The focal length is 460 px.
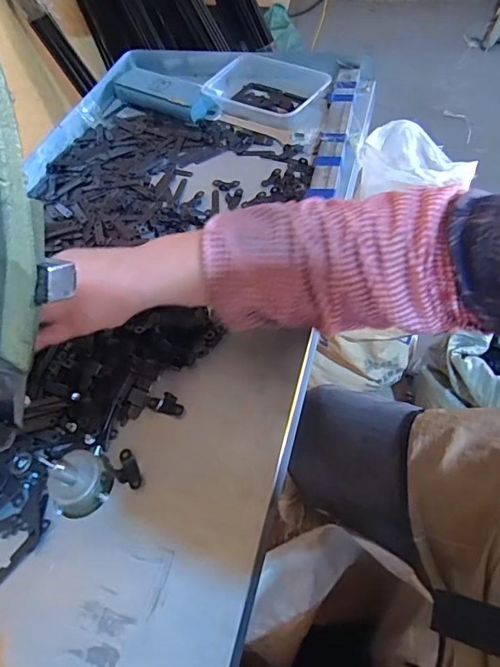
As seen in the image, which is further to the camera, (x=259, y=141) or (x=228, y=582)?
(x=259, y=141)

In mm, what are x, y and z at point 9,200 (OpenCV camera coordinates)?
(-114, -65, 222)

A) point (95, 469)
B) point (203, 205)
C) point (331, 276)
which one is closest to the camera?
point (331, 276)

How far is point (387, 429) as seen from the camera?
561 mm

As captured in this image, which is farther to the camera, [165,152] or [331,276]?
[165,152]

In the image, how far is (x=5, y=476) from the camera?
16.19 inches

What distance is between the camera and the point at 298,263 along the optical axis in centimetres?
33.5

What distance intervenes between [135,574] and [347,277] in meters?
0.259

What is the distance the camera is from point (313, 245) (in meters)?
0.331

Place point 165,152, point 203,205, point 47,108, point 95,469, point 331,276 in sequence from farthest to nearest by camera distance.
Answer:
point 47,108 > point 165,152 > point 203,205 > point 95,469 > point 331,276

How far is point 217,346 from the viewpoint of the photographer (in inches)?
17.24

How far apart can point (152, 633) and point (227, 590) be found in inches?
2.14

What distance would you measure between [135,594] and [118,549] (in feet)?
0.107

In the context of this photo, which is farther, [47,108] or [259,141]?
[47,108]

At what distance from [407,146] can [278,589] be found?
1019 mm

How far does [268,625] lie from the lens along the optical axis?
2.014 feet

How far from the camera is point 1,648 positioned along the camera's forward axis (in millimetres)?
358

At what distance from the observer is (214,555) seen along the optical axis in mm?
358

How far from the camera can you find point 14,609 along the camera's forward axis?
0.368 metres

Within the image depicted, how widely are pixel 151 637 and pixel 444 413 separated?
0.373 m

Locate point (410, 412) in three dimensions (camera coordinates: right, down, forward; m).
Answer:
(0.197, 0.092, 0.571)

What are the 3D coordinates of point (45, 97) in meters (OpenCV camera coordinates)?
(-0.651, -0.762, 1.434)

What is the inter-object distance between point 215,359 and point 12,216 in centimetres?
23.8
